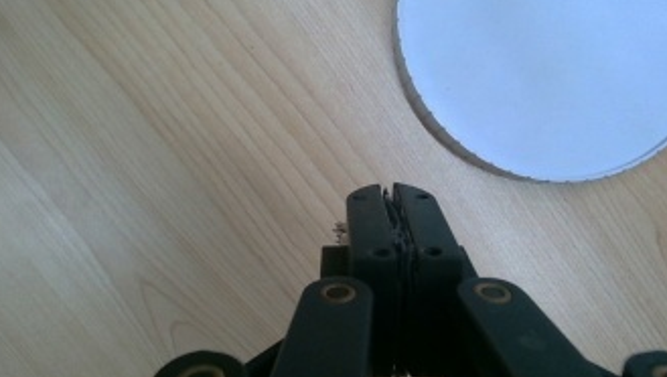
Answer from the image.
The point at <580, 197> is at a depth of 23.1 centimeters.
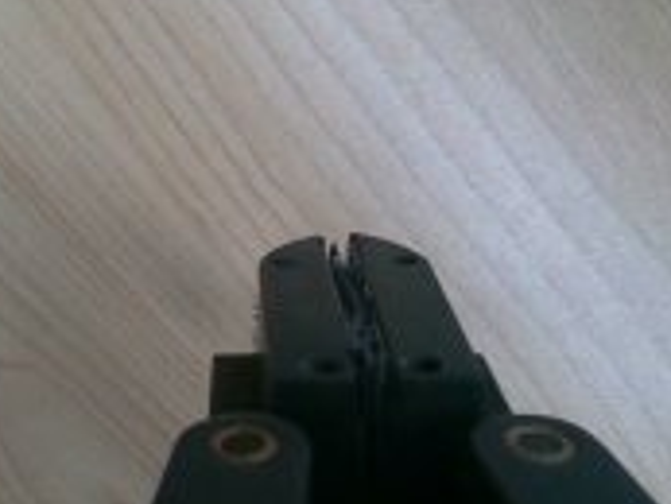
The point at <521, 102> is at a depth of 19.4 centimeters.
